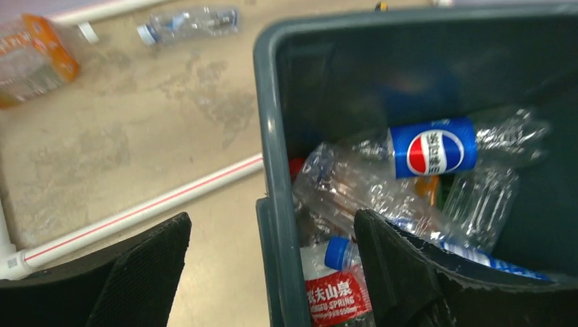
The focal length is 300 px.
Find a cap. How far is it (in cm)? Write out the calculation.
Position in the image: (338, 244)
Endpoints: (331, 267), (340, 237)
Size in pixels = √((340 − 331)² + (267 − 237)²) = 31 px
True size ≈ 3.0 cm
Distance = focal length × true size / size in pixels = 300 × 3.0 / 31 = 29.0 cm
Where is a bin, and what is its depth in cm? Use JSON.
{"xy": [360, 71], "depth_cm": 21.2}
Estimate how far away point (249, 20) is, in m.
0.576
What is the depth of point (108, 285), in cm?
7.5
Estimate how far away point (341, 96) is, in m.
0.240
